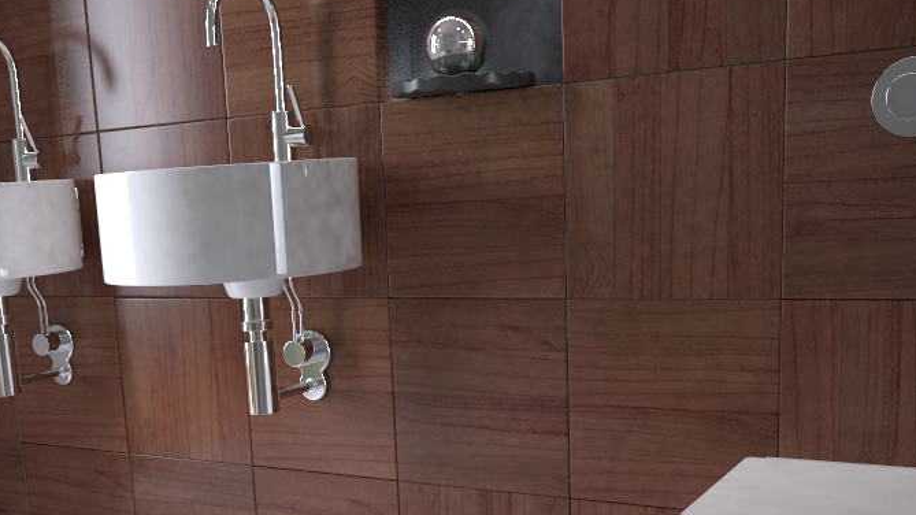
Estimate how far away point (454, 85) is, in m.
1.875
